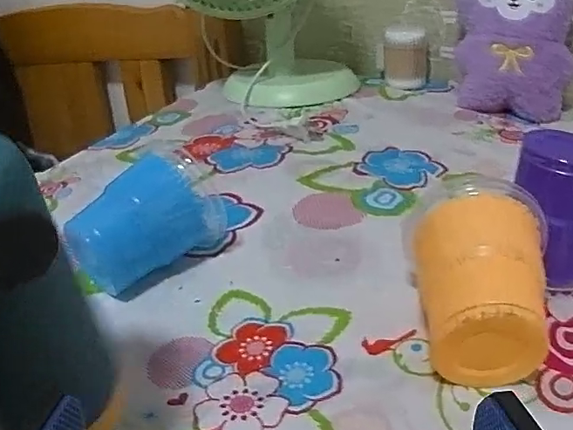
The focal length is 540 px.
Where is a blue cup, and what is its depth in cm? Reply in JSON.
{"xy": [148, 219], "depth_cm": 29.8}
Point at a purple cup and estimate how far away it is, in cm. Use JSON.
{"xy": [560, 168], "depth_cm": 25.3}
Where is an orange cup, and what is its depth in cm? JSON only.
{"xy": [478, 239], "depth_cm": 22.5}
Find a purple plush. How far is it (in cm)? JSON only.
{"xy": [516, 3], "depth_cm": 48.8}
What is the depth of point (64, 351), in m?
0.156
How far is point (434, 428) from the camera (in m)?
0.212
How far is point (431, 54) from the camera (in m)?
0.646
